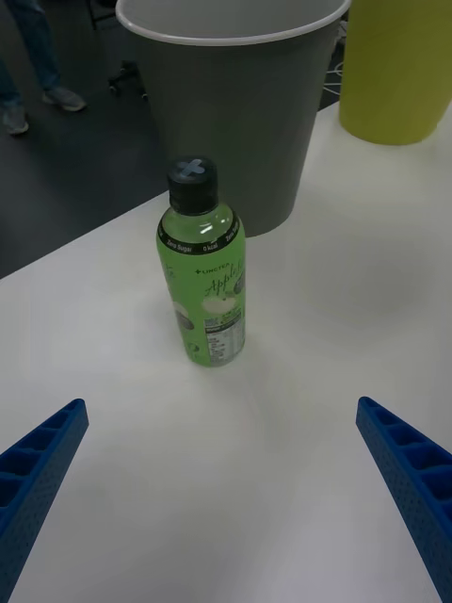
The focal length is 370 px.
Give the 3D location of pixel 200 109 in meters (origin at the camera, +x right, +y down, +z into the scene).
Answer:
(-0.022, -0.171, 0.326)

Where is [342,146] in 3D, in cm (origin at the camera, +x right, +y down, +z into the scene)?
(18.4, -24.5, 57.4)

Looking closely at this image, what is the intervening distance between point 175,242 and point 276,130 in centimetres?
18.5

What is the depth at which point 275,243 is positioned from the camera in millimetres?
462

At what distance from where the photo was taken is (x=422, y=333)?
1.232 feet

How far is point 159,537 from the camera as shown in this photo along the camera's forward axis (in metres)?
0.29

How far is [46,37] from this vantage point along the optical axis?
1.90 metres

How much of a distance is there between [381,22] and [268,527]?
0.57 meters

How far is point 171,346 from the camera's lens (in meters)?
0.39

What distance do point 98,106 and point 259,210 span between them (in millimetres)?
2152

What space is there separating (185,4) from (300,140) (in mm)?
200

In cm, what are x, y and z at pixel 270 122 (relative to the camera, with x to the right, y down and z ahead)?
(4.3, -16.7, 33.9)

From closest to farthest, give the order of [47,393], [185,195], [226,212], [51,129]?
[185,195]
[226,212]
[47,393]
[51,129]

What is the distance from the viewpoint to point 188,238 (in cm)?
23.5

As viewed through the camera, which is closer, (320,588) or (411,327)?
(320,588)

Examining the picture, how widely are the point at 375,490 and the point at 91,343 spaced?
0.30 metres

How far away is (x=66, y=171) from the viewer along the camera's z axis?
5.920 ft

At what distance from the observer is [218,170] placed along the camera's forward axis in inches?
14.97

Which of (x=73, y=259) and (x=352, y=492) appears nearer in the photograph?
(x=352, y=492)

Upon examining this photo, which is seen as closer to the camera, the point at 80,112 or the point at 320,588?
the point at 320,588

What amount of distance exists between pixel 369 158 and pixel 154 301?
389 millimetres

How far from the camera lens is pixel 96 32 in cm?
280.1

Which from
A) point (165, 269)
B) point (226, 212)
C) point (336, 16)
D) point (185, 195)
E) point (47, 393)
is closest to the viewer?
point (185, 195)
